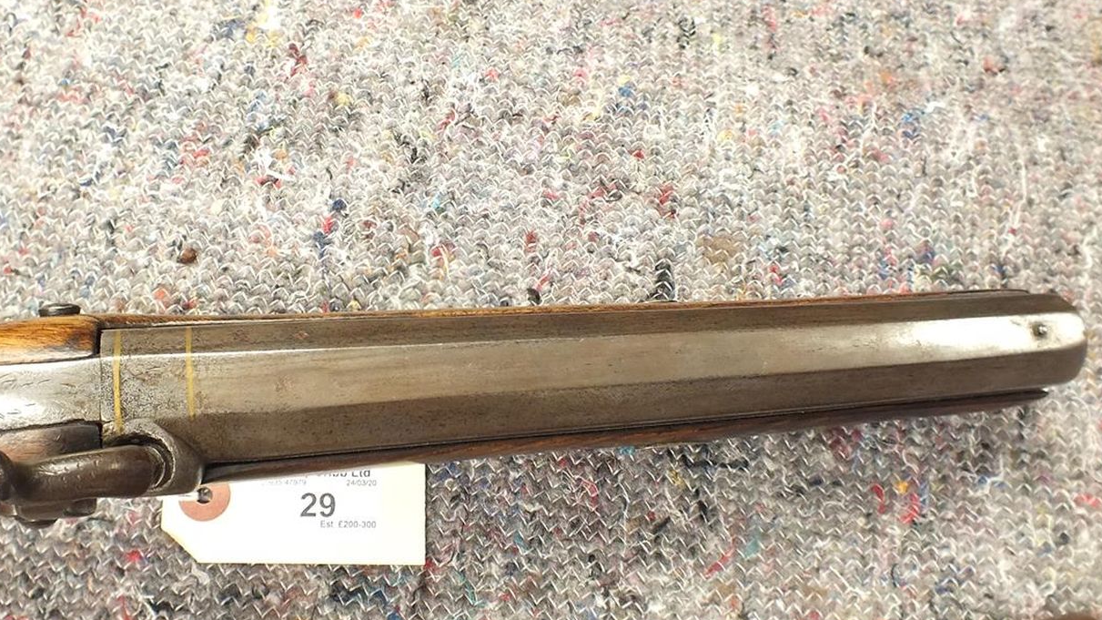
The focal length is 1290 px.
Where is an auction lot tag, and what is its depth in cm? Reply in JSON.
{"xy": [308, 520], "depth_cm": 42.1}
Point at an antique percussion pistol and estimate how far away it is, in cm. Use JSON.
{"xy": [311, 391], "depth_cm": 29.9}
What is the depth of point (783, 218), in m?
0.46
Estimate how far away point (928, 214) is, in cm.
46.0
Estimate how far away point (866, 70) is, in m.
0.48
